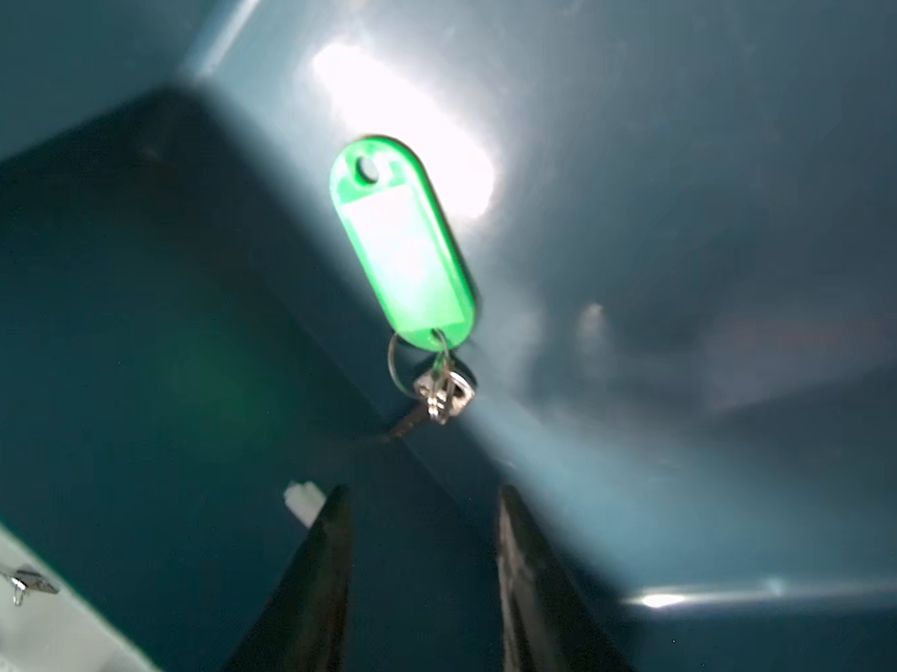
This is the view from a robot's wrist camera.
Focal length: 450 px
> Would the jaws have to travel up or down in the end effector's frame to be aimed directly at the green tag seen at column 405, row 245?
It's up in the gripper's frame.
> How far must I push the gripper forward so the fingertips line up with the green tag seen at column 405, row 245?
1.8 inches ahead.
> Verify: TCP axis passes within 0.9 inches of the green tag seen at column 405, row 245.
no
